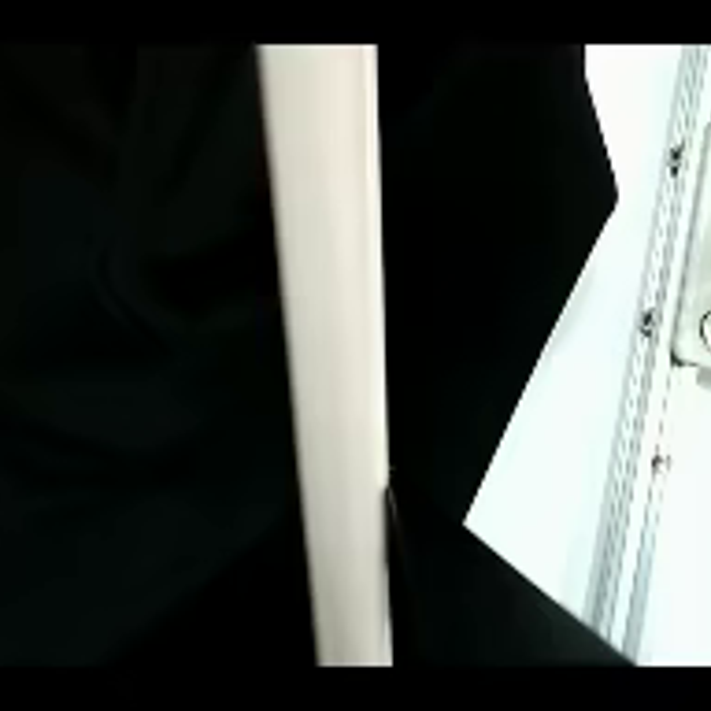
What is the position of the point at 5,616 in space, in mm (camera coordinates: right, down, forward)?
(-108, 81, 272)

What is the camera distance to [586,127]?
31.1 cm

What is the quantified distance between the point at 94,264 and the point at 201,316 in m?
0.037

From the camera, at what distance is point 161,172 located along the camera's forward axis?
290mm

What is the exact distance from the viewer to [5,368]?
272 millimetres

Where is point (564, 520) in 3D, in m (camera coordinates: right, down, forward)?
(0.079, 0.063, 0.338)

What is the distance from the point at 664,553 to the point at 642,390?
0.063 m

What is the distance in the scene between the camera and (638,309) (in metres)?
0.355

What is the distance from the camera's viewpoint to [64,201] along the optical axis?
282 mm

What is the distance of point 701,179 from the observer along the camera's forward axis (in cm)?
35.9

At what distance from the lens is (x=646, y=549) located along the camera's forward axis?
1.117ft

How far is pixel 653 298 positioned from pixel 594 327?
0.027 m

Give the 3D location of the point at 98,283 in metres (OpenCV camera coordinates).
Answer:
(-0.081, -0.023, 0.280)

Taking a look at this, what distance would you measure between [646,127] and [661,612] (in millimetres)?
193

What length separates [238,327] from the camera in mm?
294

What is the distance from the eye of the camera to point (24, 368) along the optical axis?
27.3 cm

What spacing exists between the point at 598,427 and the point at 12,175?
22.8 centimetres

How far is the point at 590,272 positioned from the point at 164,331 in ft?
0.554
